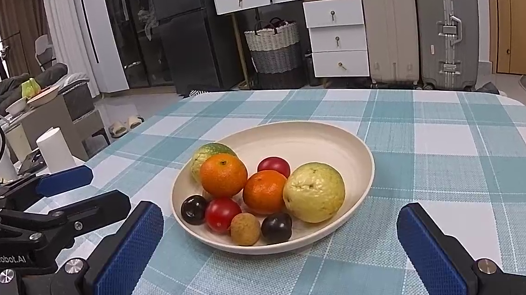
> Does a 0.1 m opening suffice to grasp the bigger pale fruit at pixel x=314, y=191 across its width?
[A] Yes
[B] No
[A] Yes
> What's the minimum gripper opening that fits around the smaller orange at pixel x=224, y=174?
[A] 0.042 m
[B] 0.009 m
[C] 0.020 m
[A] 0.042 m
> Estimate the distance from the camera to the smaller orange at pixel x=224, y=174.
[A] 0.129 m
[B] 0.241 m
[B] 0.241 m
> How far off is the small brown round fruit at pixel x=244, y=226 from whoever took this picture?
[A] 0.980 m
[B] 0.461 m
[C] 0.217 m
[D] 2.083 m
[C] 0.217 m
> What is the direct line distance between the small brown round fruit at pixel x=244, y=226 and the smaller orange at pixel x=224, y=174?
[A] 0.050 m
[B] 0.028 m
[A] 0.050 m
